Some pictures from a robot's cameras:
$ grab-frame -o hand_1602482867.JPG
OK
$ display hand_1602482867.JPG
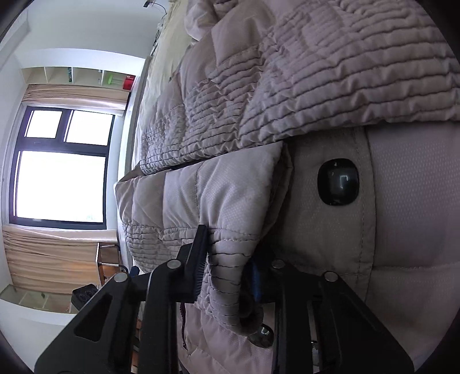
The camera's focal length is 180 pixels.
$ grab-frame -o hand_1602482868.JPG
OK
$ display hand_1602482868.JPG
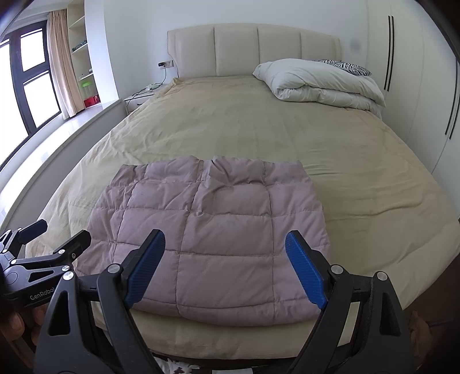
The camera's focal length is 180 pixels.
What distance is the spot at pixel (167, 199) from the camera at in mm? The camera is 312 millimetres from the spot at pixel (167, 199).
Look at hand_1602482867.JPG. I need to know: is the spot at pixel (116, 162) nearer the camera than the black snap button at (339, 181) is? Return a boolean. False
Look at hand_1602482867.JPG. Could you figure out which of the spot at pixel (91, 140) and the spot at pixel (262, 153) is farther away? The spot at pixel (91, 140) is farther.
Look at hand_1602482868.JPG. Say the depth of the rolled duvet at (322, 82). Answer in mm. Roughly 885 millimetres from the viewpoint.
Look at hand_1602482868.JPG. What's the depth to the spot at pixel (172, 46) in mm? Roughly 1609 millimetres.
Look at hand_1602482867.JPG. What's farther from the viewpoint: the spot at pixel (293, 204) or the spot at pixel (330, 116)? Probably the spot at pixel (293, 204).
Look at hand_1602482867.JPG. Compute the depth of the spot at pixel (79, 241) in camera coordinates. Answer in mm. I'd say 1965 millimetres.
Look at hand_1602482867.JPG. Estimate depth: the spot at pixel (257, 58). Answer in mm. 129 millimetres or so.
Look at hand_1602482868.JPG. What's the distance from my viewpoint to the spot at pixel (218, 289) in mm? 238 millimetres or so.
